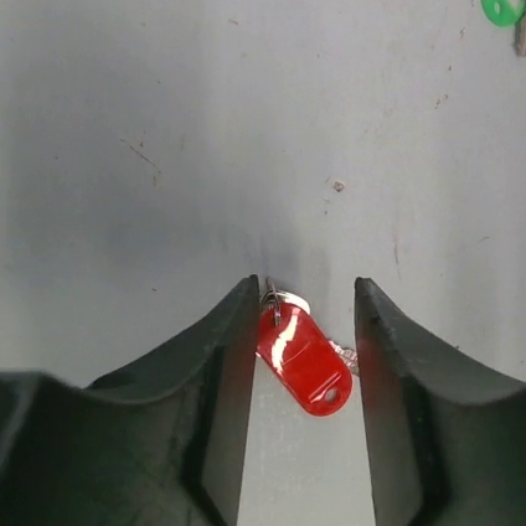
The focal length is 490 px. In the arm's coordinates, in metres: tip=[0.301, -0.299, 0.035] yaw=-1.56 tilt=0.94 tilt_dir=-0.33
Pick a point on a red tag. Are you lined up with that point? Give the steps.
Red tag: pixel (294, 346)
Going straight down, the gripper lands at: (275, 281)
Gap right in the picture: about 0.006 m
Gap up in the picture: about -0.023 m
Picture right, in the arm's axes = (cos(yaw), sin(yaw)) = (cos(-1.56), sin(-1.56)) = (0.011, -1.000)
Picture up, in the arm's axes = (-sin(yaw), cos(yaw)) = (1.000, 0.011)
Move = gap right * picture right + gap up * picture up = 0.006 * (0.011, -1.000) + (-0.023) * (1.000, 0.011) = (-0.023, -0.006) m
Target = tip + move = (0.301, -0.299) + (-0.023, -0.006) = (0.278, -0.305) m
Length of the move = sqrt((-0.023)^2 + (-0.006)^2) = 0.024 m
Lined up (within 0.02 m)? 0.024 >= 0.02, so no
